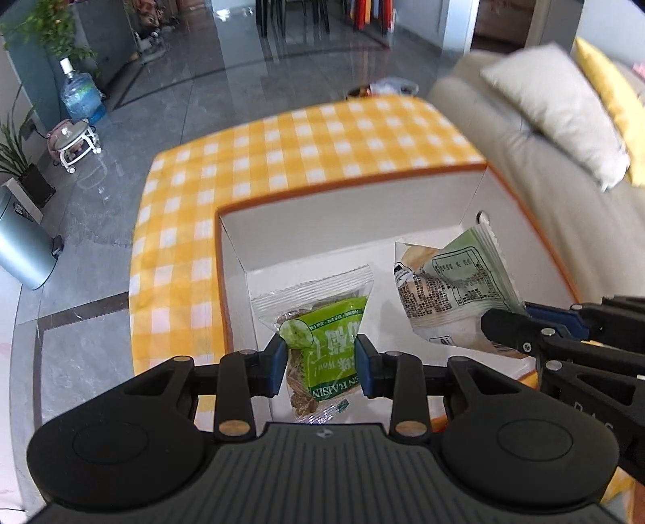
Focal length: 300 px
<question>At which pixel can you see a yellow-check tablecloth, and how far away, in feet?</question>
<answer>282,149, 1.5 ft</answer>
